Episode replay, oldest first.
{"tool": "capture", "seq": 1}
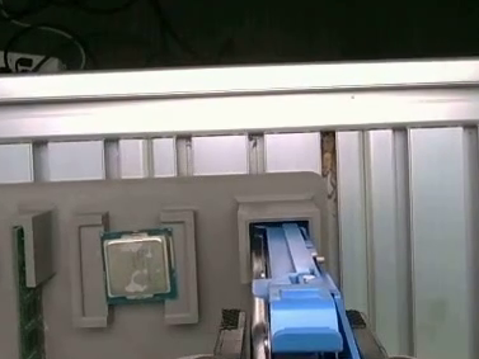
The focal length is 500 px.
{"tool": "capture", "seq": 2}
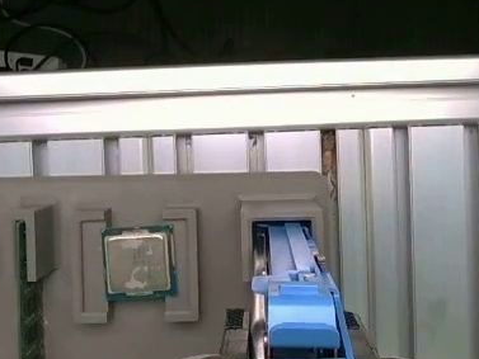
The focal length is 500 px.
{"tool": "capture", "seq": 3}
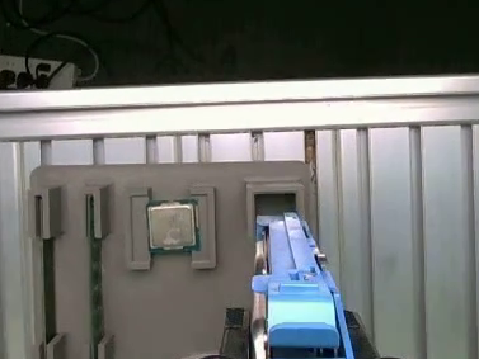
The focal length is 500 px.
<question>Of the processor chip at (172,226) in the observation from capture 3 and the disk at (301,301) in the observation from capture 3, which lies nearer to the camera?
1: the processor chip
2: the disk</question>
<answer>2</answer>
